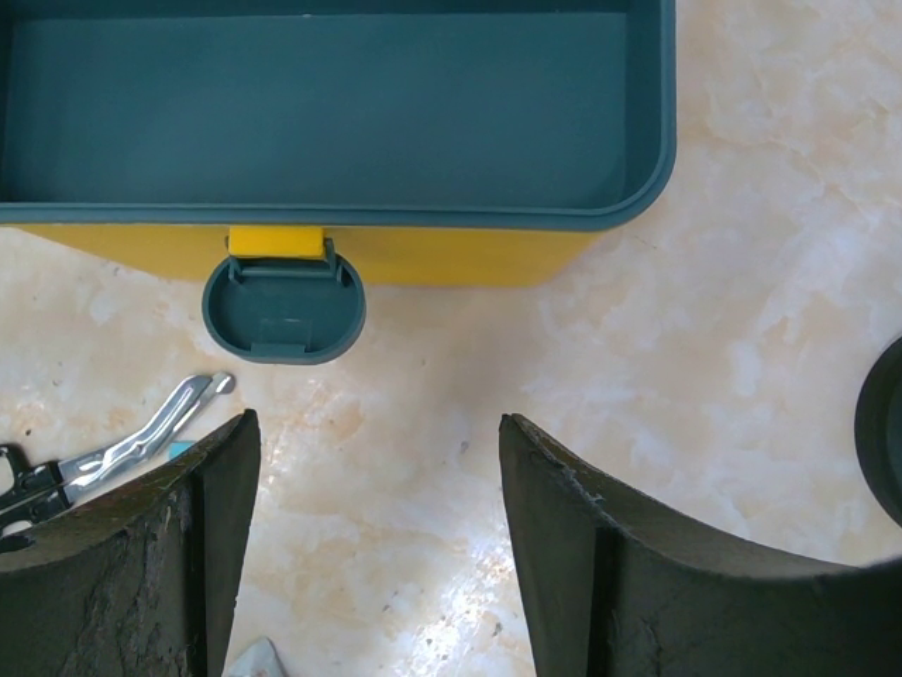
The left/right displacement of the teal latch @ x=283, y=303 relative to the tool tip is 2.9 cm to the left.
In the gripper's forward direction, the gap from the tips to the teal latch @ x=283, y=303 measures 4.6 cm.
